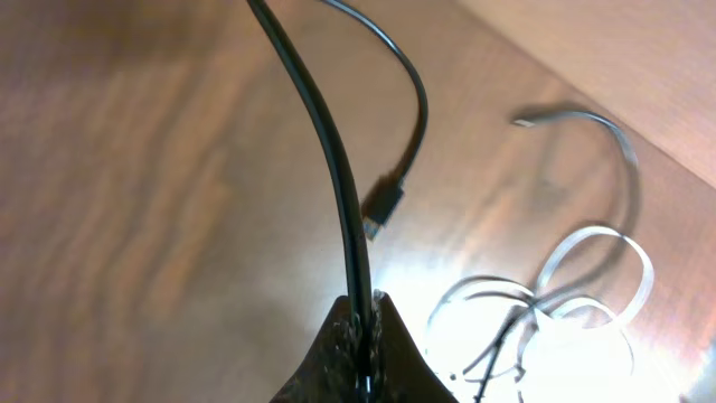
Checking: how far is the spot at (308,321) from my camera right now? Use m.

I'd estimate 0.25 meters.

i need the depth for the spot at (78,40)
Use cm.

That's 20 centimeters.

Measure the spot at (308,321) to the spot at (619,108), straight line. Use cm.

Best guess: 28 centimeters.

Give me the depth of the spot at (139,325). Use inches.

The depth is 9 inches.

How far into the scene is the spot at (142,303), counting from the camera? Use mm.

Around 220 millimeters.

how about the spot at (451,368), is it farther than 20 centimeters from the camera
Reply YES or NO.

YES

